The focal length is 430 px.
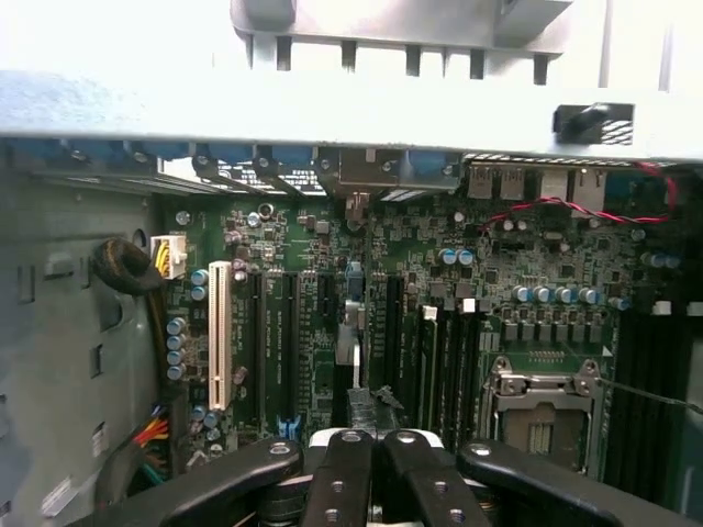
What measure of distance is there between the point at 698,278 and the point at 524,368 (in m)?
0.12

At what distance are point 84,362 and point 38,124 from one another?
0.12 meters

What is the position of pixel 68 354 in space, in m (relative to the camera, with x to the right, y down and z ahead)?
(-0.118, 0.036, 0.180)

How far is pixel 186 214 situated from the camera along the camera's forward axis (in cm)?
25.1

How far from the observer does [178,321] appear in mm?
253

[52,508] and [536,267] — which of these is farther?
[536,267]

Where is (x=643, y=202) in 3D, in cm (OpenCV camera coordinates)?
(17.4, -3.9, 25.4)

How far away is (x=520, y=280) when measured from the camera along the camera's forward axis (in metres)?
0.26

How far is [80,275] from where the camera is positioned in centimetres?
18.5

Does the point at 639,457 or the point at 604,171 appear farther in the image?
the point at 639,457

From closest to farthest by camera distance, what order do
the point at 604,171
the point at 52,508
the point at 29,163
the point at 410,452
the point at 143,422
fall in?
the point at 410,452
the point at 29,163
the point at 52,508
the point at 604,171
the point at 143,422

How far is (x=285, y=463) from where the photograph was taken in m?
0.10

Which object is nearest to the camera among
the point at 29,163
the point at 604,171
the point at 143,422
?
the point at 29,163

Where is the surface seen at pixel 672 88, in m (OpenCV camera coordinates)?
(0.202, -0.113, 0.268)

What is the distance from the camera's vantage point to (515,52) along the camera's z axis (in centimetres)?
26.3

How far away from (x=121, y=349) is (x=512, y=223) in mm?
222

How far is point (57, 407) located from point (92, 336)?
0.03 meters

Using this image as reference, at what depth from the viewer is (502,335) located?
0.26 meters

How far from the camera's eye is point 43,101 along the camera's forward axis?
100 mm

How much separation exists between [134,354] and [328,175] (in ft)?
0.54

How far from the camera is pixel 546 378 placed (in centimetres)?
26.1
